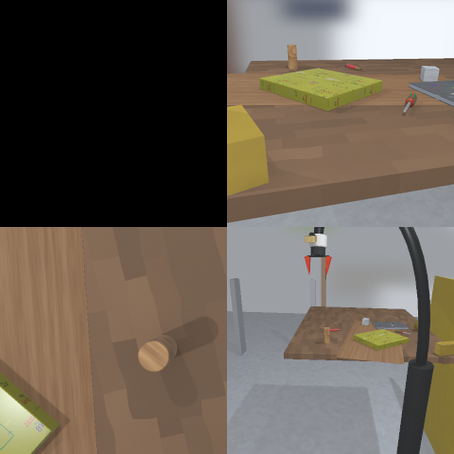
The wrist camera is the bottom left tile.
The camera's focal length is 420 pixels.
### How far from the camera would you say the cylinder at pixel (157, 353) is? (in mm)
361

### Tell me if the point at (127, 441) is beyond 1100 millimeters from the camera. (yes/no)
No

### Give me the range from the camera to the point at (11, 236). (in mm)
459

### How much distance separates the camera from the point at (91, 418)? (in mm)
457

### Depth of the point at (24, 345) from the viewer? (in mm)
467

